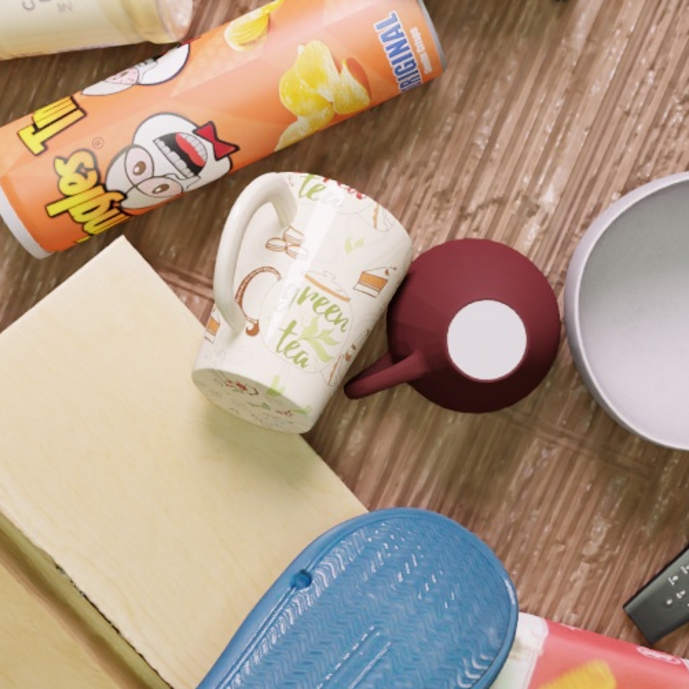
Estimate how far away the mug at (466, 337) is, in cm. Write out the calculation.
Opposite edges: (346, 383), (540, 383)
Actual size ≈ 9.2 cm
Size in the image = 540 − 346 = 194 px
Focal length ≈ 1260 px
Depth = focal length × actual size / size in the image = 1260 × 9.2 / 194 = 59.8 cm
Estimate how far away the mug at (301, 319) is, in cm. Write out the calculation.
Opposite edges: (347, 186), (232, 414)
Actual size ≈ 11.3 cm
Size in the image = √((347 − 232)² + (414 − 186)²) = 255 px
Depth = focal length × actual size / size in the image = 1260 × 11.3 / 255 = 55.8 cm
